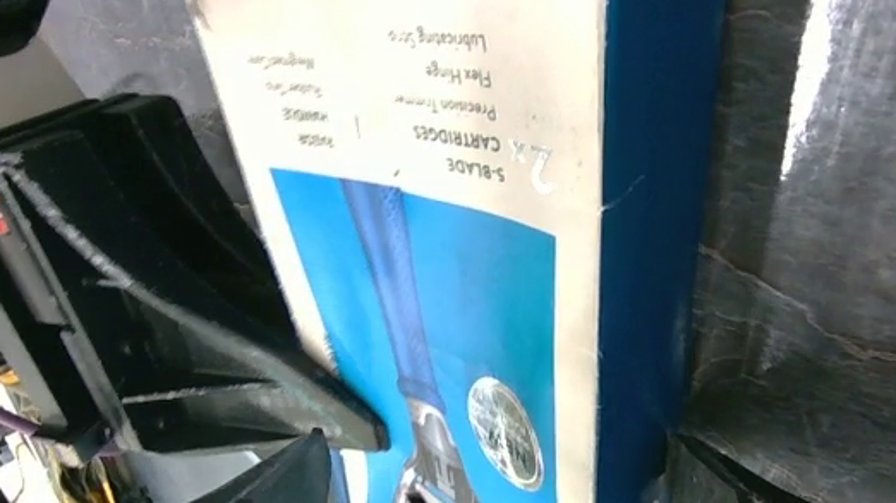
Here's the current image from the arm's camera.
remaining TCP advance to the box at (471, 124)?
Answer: That'd be 2.2 cm.
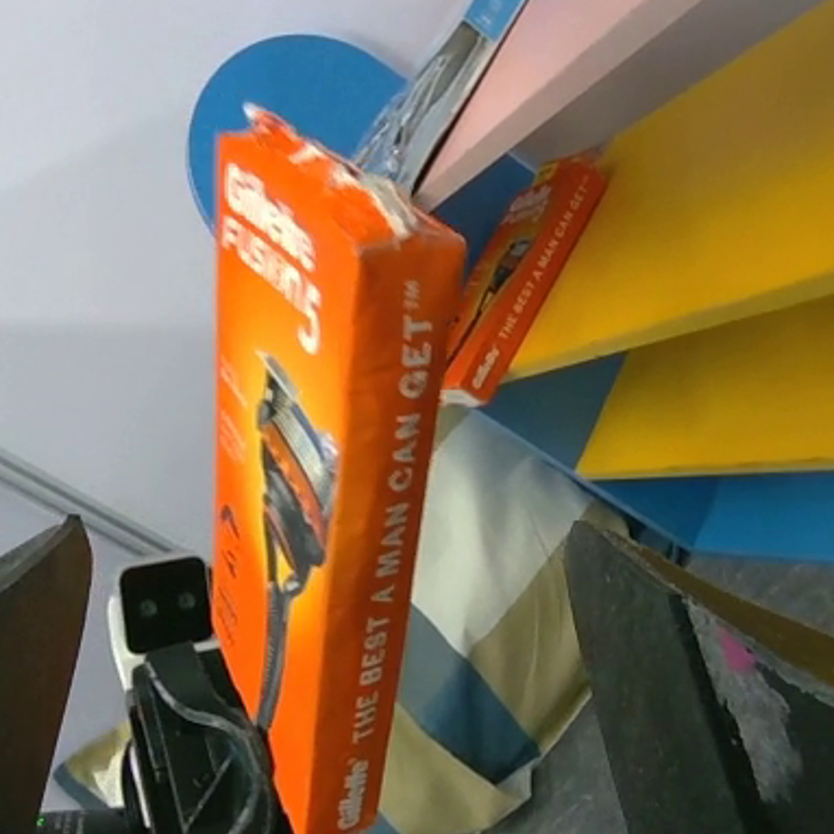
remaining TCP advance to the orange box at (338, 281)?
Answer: That'd be 5.0 cm.
